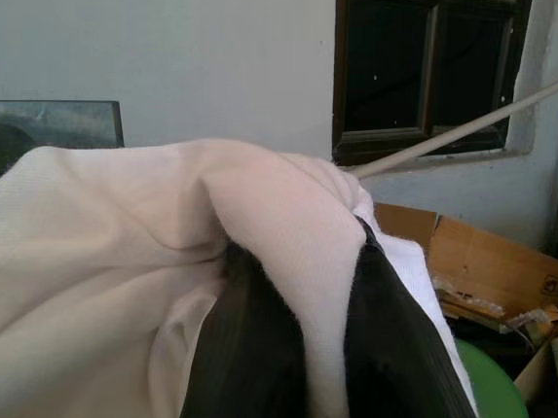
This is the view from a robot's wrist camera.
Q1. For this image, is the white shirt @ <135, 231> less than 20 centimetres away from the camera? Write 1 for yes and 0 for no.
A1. 1

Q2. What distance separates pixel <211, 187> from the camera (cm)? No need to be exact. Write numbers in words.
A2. seven centimetres

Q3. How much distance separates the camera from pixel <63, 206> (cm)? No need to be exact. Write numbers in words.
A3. eight centimetres

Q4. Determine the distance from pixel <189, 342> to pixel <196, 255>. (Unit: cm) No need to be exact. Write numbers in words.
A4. two centimetres

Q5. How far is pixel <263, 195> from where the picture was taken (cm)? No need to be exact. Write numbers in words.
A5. seven centimetres

